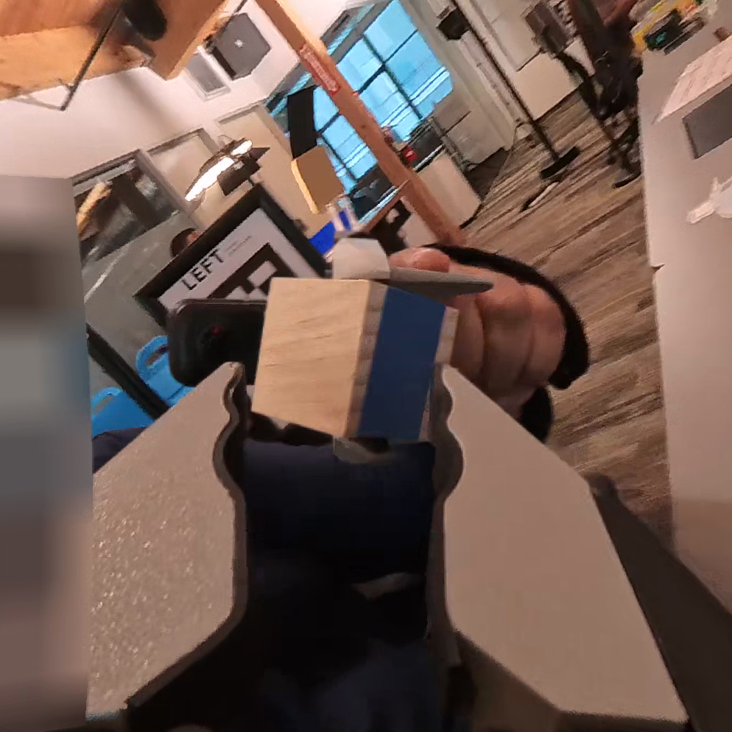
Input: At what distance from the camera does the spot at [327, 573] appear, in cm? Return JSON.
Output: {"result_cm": 43.6}
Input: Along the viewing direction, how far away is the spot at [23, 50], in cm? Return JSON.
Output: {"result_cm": 445.5}
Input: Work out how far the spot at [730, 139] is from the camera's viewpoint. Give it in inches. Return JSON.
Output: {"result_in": 30.0}
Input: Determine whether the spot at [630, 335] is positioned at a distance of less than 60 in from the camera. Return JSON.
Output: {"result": false}
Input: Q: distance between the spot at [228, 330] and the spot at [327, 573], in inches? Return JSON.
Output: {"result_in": 8.8}
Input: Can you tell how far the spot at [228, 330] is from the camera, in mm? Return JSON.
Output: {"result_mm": 303}
